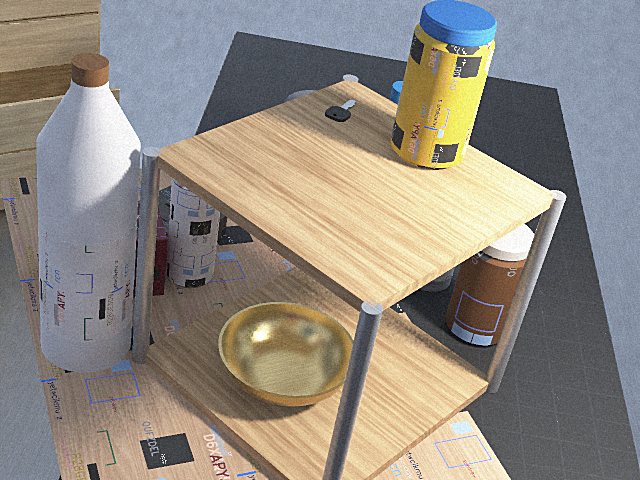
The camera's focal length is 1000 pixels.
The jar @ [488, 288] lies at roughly 103.2 cm from the camera.
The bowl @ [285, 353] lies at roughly 100.5 cm from the camera.
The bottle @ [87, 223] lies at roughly 86.0 cm from the camera.
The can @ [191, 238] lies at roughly 104.4 cm from the camera.
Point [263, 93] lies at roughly 146.9 cm from the camera.
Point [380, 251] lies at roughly 78.2 cm from the camera.
